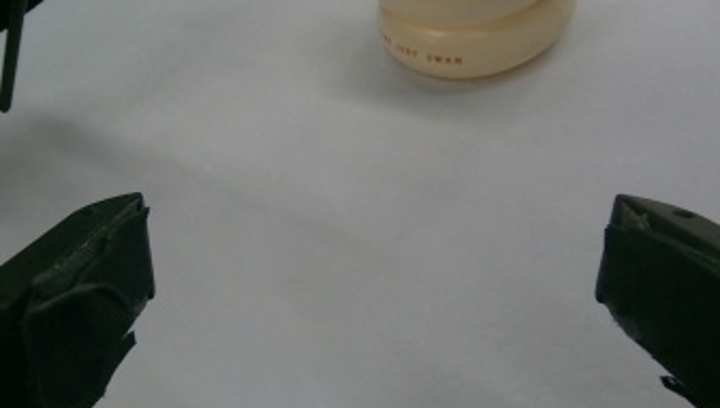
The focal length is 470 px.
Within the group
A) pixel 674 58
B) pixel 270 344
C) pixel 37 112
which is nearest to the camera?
pixel 270 344

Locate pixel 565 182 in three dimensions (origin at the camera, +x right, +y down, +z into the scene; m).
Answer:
(0.084, -0.009, 0.198)

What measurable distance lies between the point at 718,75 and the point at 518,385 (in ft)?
0.526

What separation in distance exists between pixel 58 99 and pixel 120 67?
5.5 centimetres

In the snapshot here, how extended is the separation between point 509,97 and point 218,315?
0.172 m

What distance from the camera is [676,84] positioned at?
0.690 ft

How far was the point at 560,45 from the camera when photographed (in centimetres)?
24.0

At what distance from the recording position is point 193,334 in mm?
203

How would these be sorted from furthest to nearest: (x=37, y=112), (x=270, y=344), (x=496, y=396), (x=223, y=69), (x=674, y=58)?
(x=37, y=112)
(x=223, y=69)
(x=674, y=58)
(x=270, y=344)
(x=496, y=396)

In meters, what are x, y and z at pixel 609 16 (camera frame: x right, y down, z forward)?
(0.127, -0.096, 0.243)

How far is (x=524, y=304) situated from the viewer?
175 mm

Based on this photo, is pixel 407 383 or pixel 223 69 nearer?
pixel 407 383

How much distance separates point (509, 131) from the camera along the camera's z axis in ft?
0.720

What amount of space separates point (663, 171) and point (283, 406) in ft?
0.570

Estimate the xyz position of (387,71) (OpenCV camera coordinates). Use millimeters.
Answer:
(15, -76, 266)

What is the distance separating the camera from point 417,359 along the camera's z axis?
6.82 inches

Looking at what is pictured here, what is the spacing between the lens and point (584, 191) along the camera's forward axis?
194 mm

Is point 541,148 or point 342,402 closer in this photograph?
point 342,402

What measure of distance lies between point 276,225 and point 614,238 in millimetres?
164

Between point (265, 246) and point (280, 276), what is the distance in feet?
0.063

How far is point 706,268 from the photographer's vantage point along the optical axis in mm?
69

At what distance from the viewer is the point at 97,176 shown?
283 millimetres

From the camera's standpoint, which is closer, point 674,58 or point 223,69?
point 674,58
